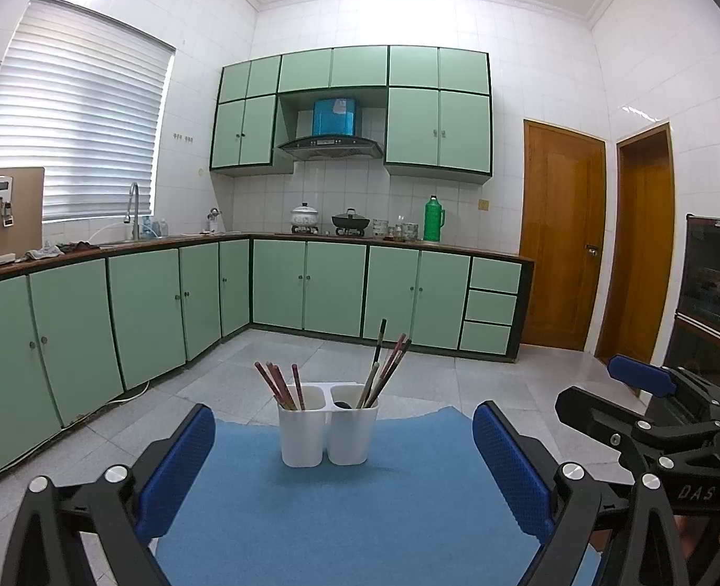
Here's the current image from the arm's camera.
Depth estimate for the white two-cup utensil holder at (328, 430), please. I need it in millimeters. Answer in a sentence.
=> The white two-cup utensil holder at (328, 430) has a depth from the camera of 446 millimeters.
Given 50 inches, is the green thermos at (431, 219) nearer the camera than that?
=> No.
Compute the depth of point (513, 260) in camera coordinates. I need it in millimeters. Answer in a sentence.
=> From the lens, point (513, 260) is about 2011 millimeters away.
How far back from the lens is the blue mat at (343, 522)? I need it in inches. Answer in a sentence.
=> The blue mat at (343, 522) appears at a camera distance of 13.7 inches.
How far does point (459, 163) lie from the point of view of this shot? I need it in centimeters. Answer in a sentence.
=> The distance from the camera to point (459, 163) is 204.6 centimeters.
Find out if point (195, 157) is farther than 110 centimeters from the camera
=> Yes.
